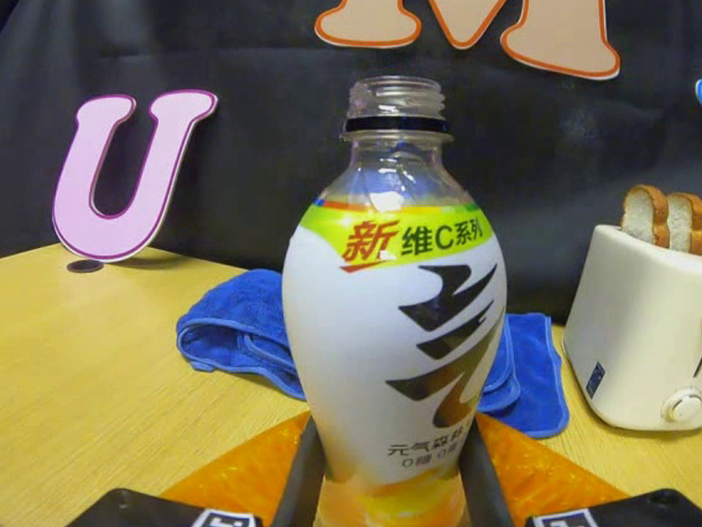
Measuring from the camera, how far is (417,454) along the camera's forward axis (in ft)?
0.31

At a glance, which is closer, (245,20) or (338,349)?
(338,349)

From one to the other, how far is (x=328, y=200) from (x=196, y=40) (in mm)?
513

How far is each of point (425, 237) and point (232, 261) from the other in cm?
51.5

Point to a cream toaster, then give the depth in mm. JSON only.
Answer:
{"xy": [663, 336], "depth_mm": 206}

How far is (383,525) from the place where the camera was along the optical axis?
10.7cm

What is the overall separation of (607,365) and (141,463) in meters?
0.33

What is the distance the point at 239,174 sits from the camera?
0.51m

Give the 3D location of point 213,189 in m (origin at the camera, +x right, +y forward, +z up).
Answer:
(-0.193, 0.525, 0.114)

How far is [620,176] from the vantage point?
38.6cm

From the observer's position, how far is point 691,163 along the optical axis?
349 mm

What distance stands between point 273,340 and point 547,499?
251 mm

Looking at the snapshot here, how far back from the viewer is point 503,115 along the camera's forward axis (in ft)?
1.31

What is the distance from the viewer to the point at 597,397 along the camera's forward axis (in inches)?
10.01

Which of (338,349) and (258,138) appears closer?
(338,349)

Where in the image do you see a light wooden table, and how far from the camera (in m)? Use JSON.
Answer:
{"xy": [74, 373], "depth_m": 0.247}

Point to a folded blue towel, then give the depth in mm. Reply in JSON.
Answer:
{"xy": [235, 324], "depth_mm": 308}

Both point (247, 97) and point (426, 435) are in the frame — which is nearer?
point (426, 435)

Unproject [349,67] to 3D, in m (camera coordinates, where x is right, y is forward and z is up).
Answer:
(-0.007, 0.424, 0.262)

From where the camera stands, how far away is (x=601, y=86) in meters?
0.35
